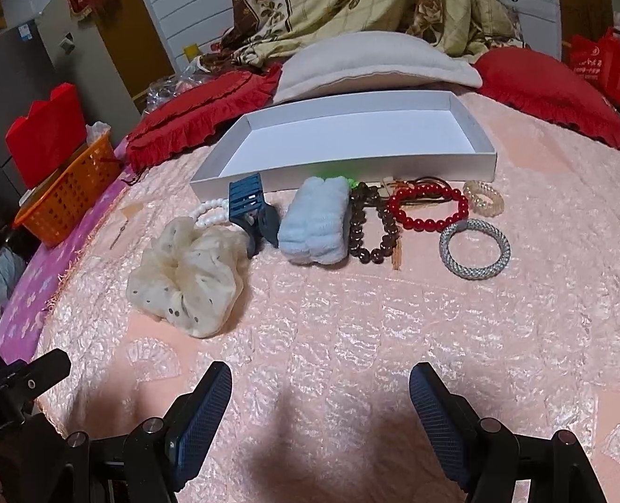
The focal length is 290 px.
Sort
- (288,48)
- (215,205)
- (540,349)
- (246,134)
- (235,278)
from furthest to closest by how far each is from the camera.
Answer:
(288,48) → (246,134) → (215,205) → (235,278) → (540,349)

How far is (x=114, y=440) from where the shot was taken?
5.6 centimetres

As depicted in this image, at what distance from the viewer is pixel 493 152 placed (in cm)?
22.3

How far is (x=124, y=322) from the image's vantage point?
9.25 inches

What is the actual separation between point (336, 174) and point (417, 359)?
0.190m

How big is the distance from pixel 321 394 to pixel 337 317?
0.172ft

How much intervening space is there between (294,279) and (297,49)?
0.896 meters

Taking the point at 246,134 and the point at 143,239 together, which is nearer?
the point at 143,239

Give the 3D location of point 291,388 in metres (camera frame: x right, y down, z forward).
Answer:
(-0.011, 0.082, 0.159)

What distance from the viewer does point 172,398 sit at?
170 mm

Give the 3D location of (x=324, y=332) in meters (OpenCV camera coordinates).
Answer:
(0.009, 0.052, 0.181)

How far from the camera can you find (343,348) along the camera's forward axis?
0.558 feet

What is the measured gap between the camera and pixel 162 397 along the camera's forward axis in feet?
0.564

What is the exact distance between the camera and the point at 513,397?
0.387 feet

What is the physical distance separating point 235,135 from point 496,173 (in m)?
0.367

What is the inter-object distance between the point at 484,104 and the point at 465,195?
0.881 feet

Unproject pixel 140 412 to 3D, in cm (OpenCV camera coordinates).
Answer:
(-13.1, 11.6, 16.6)

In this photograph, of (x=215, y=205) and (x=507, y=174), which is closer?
(x=507, y=174)

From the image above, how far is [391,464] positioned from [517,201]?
24.4 cm

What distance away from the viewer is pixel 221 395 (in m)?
0.091

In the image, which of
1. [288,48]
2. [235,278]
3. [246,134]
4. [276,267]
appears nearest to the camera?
[235,278]

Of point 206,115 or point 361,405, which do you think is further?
point 206,115

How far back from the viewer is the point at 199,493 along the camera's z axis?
0.120 meters
